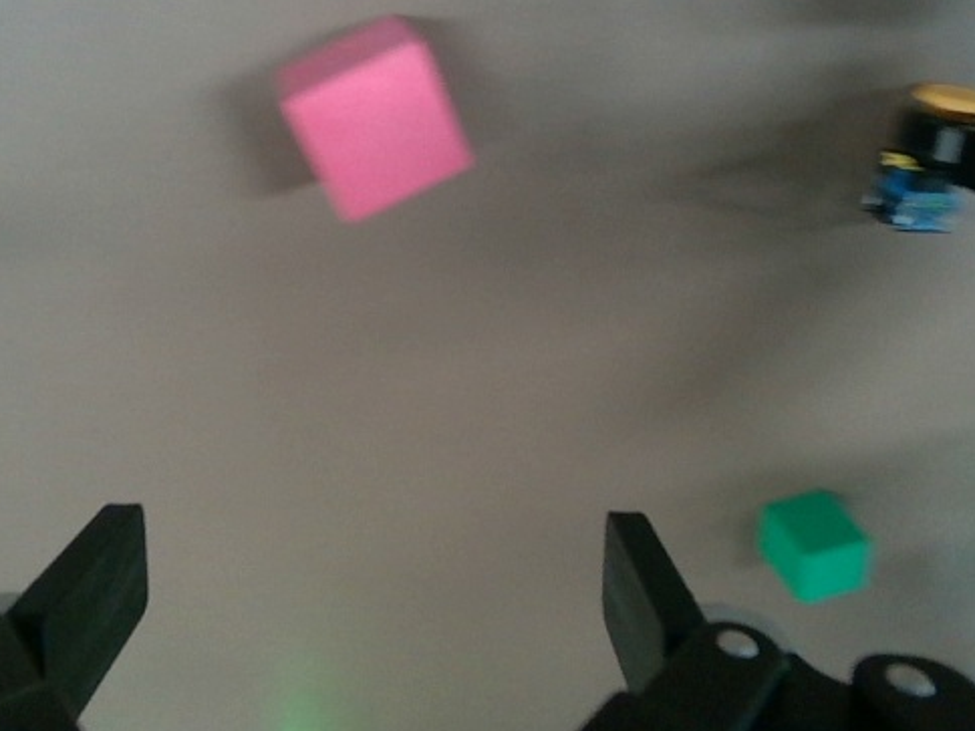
Does the red cube @ (375,117) lie to the right of the gripper in the frame?
Answer: No.
Which horizontal direction in the frame should the gripper slide to get away from the button?
Answer: Left.
